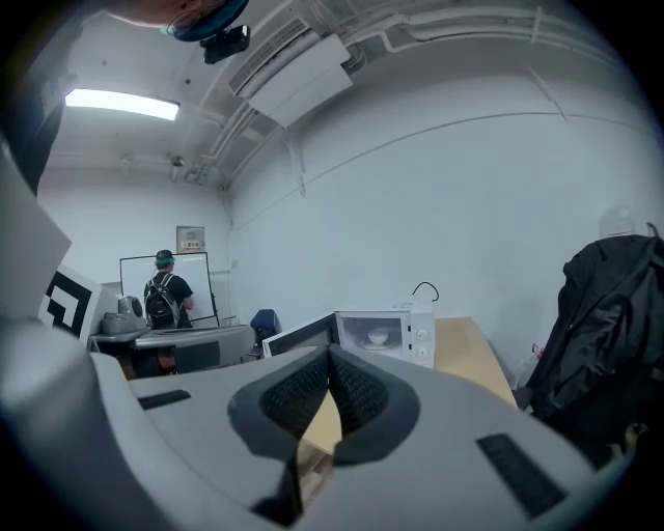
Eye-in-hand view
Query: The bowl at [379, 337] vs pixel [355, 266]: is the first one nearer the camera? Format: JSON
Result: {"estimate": true}
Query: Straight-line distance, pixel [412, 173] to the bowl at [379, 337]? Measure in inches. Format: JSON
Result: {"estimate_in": 41.9}
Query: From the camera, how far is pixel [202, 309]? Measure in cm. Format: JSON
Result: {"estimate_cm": 156.9}
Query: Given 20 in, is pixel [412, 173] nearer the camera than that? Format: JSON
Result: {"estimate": false}
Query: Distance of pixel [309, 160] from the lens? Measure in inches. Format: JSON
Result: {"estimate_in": 54.8}
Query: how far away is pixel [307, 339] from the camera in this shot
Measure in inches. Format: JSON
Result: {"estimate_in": 21.6}
